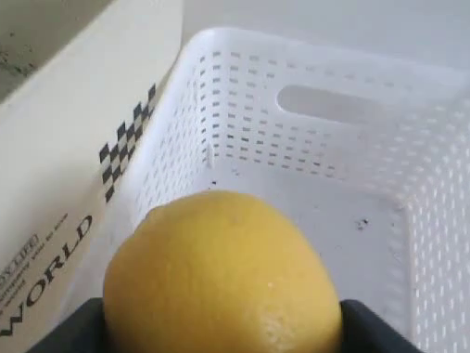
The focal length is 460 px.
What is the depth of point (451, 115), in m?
0.220
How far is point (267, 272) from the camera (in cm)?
9.5
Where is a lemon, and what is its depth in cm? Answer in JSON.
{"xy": [222, 310], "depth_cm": 9.0}
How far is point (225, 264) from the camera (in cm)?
9.4
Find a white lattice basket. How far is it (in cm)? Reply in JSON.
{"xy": [387, 155], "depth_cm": 25.1}
